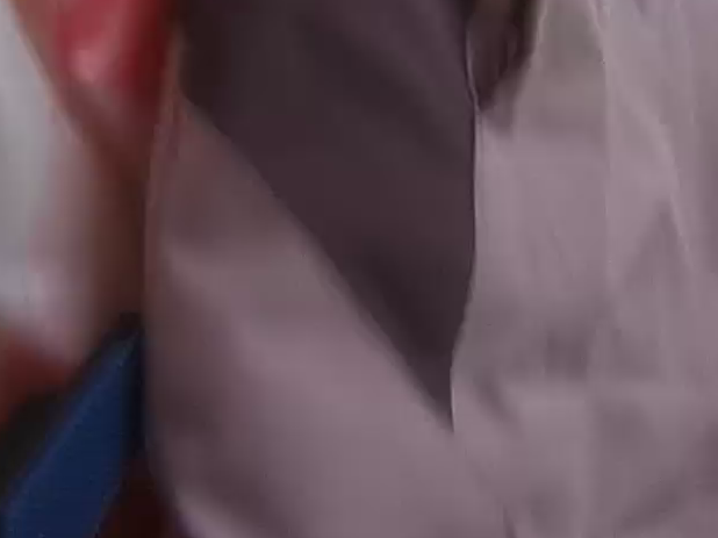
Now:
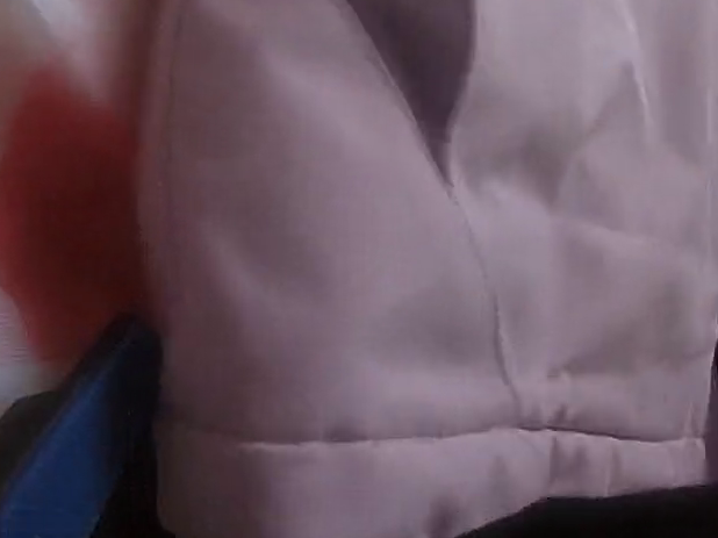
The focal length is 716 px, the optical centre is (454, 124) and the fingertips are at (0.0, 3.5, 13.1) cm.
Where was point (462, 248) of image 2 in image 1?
[465, 478]
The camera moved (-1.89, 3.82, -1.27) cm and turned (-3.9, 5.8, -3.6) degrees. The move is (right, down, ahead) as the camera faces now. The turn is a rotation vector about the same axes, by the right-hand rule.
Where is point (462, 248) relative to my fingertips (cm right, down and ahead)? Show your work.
Match in image 1: (465, 478)
Lens distortion: too large to triangulate
Depth by eye ~ 14.7 cm
Right of the camera = (x - centre x) * depth / focal length = (462 - 454) * 14.7 / 716 = 0.2 cm
Down from the camera = (y - centre y) * depth / focal length = (248 - 124) * 14.7 / 716 = 2.5 cm
From the fingertips = (right, down, depth) - fingertips = (0.2, 2.5, 14.7) - (0.0, 3.5, 13.1) = (0.2, -1.0, 1.6) cm
Between the fingers? no
